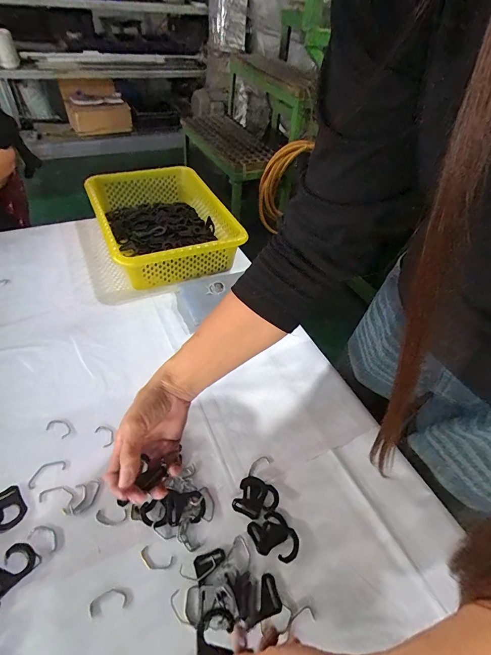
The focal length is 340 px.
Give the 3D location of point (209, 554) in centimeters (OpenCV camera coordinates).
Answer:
(-4.0, 24.9, 36.9)

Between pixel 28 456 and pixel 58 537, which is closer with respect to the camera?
pixel 58 537

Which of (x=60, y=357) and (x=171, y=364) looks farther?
(x=60, y=357)

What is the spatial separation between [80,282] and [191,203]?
1.267 ft

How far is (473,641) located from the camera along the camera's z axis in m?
0.203

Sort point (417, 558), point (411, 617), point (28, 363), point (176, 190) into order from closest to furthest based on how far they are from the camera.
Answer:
point (411, 617), point (417, 558), point (28, 363), point (176, 190)

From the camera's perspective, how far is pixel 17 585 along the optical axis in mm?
337

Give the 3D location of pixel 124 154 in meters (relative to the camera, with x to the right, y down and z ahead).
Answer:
(-0.916, -1.305, 2.534)

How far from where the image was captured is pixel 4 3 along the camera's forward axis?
174.6cm

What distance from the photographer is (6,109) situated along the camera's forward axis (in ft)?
6.984

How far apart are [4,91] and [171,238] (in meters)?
2.232

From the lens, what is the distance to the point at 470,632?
0.207 m

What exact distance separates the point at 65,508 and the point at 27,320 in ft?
1.086

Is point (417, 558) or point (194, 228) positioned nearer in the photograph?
point (417, 558)

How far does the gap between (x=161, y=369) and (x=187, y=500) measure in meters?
0.166

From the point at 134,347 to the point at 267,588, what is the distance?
1.241 feet

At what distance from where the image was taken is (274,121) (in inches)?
83.75

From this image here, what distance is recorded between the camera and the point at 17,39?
1819 mm

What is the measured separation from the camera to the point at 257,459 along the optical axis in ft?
1.456

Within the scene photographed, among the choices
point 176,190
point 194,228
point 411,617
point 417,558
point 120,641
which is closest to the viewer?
point 120,641

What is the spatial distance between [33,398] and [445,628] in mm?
511

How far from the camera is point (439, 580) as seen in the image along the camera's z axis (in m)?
0.368

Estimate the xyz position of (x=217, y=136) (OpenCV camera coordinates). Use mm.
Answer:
(-160, -1089, 1919)
